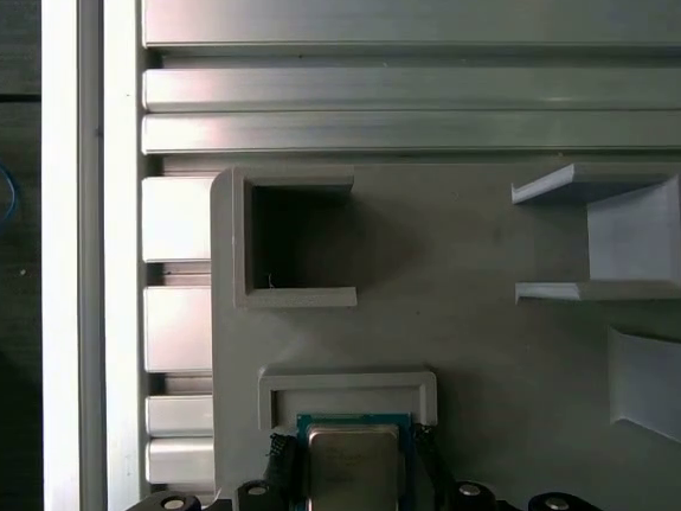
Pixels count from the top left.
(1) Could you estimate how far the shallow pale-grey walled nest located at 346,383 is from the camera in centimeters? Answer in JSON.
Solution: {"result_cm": 15.3}
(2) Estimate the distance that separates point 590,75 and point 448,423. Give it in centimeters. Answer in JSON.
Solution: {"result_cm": 14.1}
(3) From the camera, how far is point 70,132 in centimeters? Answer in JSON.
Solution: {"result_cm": 16.8}
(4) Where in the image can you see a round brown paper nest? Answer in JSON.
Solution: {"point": null}
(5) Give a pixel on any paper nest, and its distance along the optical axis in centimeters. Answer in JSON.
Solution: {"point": null, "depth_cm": null}
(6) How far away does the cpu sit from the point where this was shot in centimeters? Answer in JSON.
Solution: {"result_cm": 14.7}
